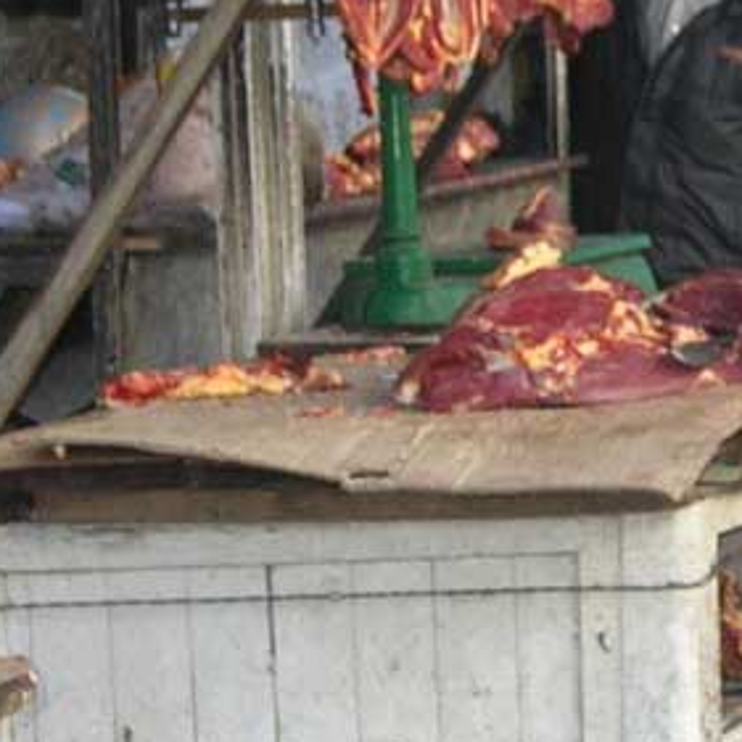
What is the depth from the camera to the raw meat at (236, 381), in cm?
560.2
